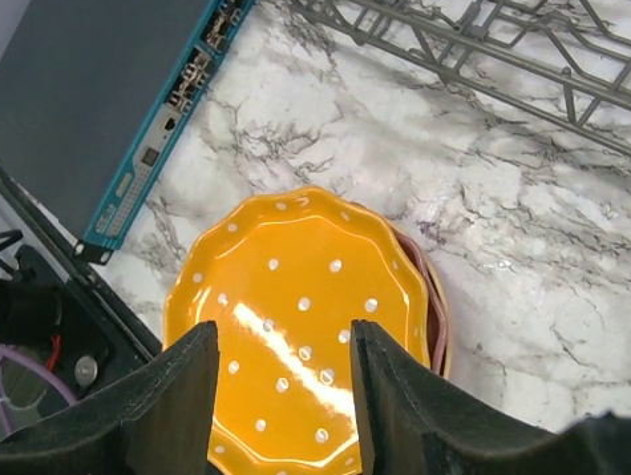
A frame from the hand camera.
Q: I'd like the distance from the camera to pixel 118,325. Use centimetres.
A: 49.5 cm.
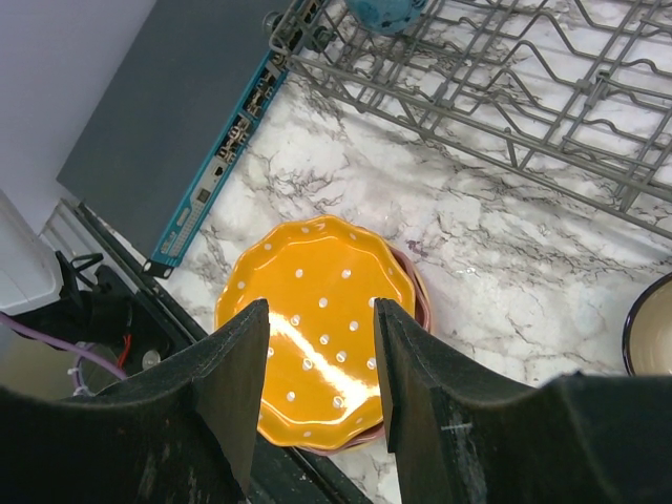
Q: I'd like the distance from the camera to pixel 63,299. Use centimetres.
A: 43.7 cm.
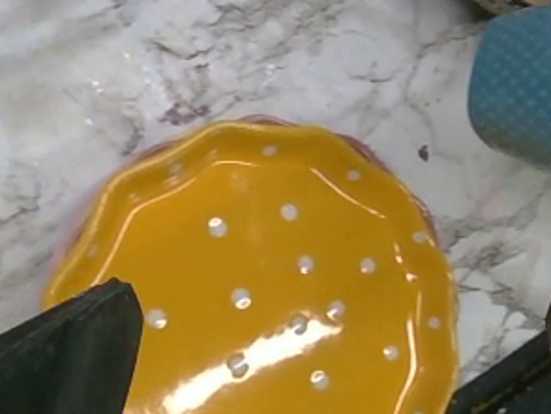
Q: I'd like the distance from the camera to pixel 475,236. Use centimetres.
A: 44.9 cm.
